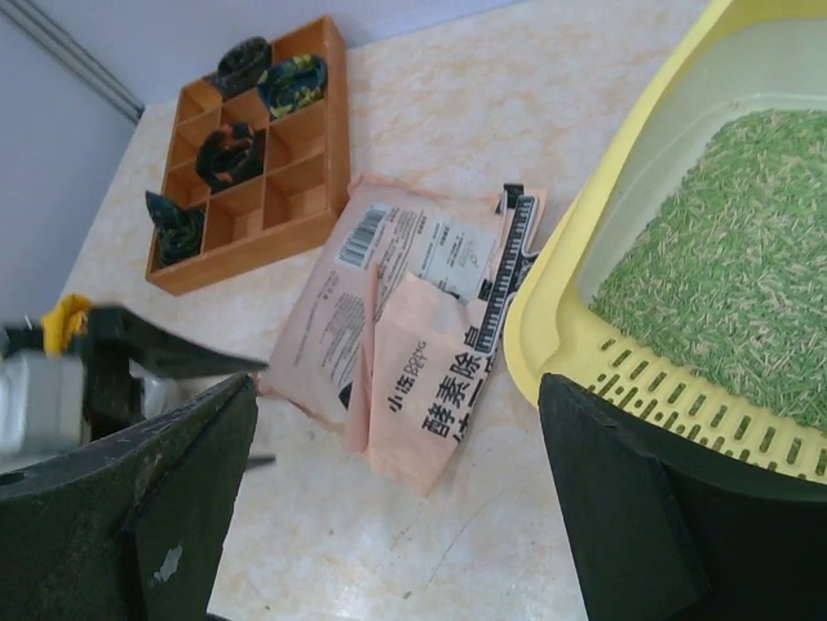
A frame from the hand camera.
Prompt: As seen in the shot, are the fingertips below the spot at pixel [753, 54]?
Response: yes

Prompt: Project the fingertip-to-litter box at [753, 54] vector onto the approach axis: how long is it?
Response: 320 millimeters

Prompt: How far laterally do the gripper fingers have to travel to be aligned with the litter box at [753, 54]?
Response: right: 267 millimeters

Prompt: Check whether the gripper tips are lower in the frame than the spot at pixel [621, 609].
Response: no

